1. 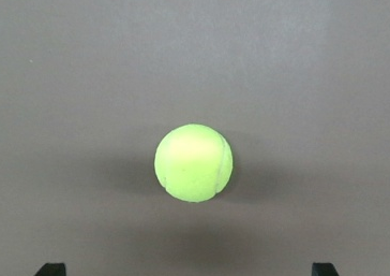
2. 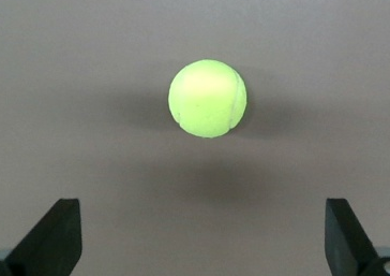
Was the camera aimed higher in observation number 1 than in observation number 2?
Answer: yes
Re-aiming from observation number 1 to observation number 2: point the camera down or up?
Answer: down
